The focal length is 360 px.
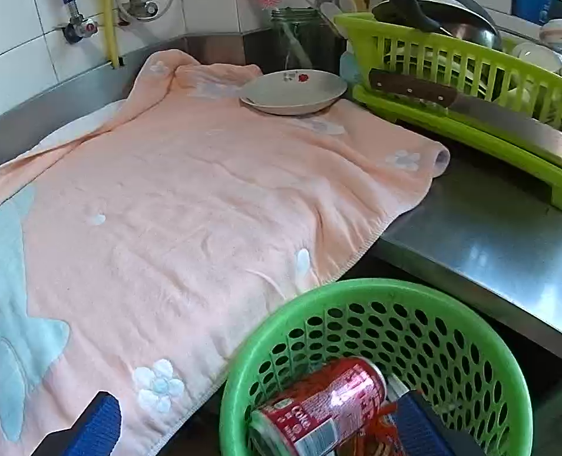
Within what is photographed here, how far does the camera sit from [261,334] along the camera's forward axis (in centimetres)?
29.9

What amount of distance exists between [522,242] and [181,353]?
371 mm

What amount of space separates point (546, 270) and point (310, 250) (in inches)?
10.29

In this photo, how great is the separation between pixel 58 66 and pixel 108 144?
0.209m

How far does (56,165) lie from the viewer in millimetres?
515

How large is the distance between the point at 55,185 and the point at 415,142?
0.503m

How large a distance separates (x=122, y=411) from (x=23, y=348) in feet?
0.408

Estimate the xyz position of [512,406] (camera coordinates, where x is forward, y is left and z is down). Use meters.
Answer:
(0.244, -0.209, 0.144)

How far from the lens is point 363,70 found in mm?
491

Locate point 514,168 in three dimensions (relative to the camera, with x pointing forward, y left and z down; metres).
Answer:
(0.470, -0.356, -0.107)

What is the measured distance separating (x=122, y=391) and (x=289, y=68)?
67.4 cm

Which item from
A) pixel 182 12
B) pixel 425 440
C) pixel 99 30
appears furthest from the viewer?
pixel 182 12

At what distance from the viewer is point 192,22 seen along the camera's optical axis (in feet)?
2.320

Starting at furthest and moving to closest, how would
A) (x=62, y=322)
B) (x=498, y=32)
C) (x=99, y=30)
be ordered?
(x=99, y=30)
(x=498, y=32)
(x=62, y=322)

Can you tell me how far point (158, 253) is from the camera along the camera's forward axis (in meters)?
0.332

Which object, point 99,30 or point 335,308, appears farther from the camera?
point 99,30

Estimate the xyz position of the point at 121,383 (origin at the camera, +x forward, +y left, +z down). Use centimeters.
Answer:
(22.8, 11.7, 11.0)

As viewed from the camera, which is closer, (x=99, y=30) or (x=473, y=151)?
(x=473, y=151)

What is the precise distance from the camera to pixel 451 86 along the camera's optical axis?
0.417 meters

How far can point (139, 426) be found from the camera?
219 millimetres

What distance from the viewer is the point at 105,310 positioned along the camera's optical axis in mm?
281

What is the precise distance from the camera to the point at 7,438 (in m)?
0.184

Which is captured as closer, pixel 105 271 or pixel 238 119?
pixel 105 271
